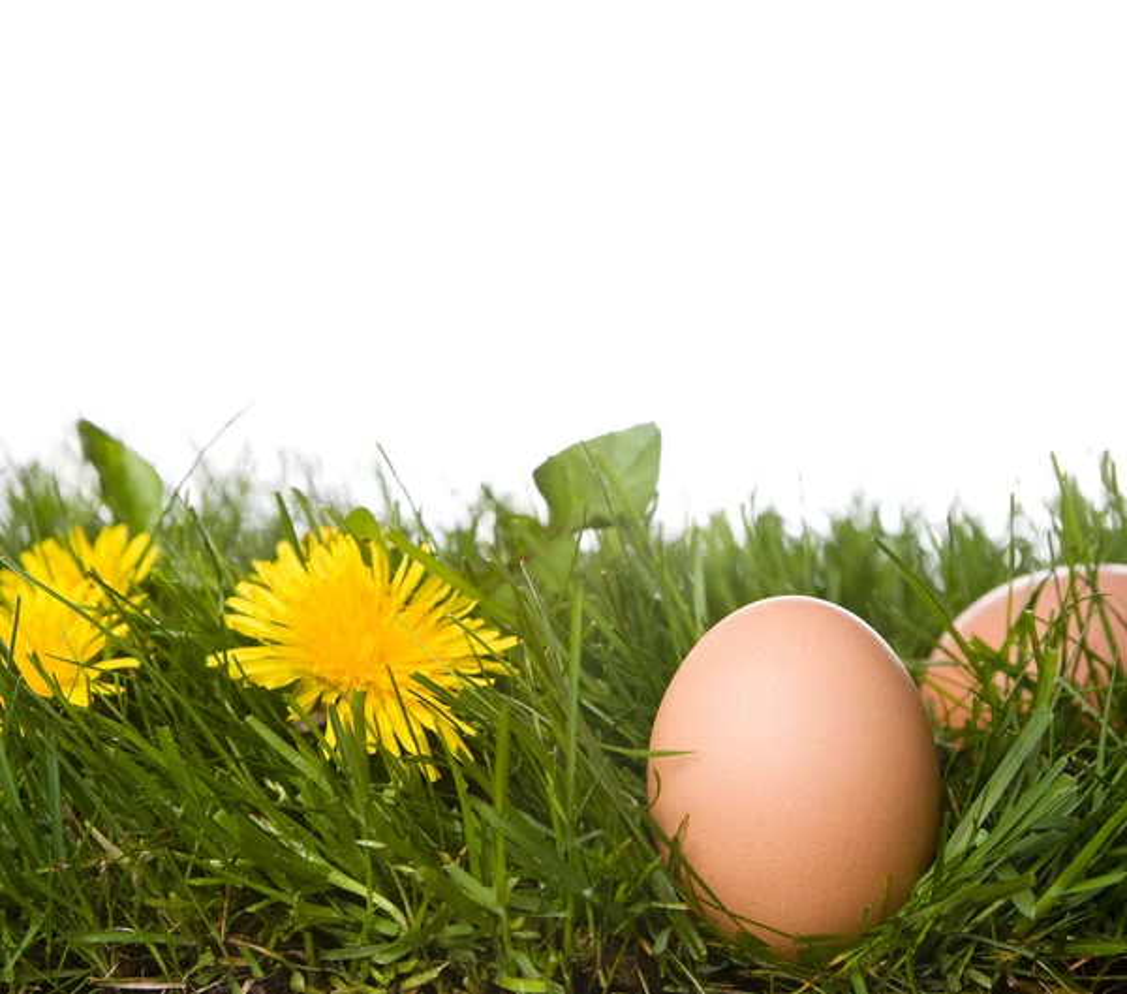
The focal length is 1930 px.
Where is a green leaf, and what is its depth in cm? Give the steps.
Location: (602, 478)
Edge pixels: (549, 504), (660, 450)
Size in the image = sqrt((660 - 549)^2 + (504 - 450)^2) = 123 px
Actual size: about 2.3 cm
Distance from the camera = focal length * actual size / size in the image = 1930 * 2.3 / 123 = 36.1 cm
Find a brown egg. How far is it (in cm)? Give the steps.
Location: (795, 771)
Edge pixels: (772, 598), (821, 932)
Size in the image = sqrt((821 - 772)^2 + (932 - 598)^2) = 338 px
Actual size: about 5.1 cm
Distance from the camera = focal length * actual size / size in the image = 1930 * 5.1 / 338 = 29.1 cm
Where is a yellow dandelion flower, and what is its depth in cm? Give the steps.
Location: (363, 639)
Edge pixels: (239, 590), (487, 681)
Size in the image = sqrt((487 - 239)^2 + (681 - 590)^2) = 264 px
Actual size: about 4.3 cm
Distance from the camera = focal length * actual size / size in the image = 1930 * 4.3 / 264 = 31.4 cm
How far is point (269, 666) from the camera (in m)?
0.32
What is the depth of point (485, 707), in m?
0.31
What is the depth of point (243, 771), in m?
0.31
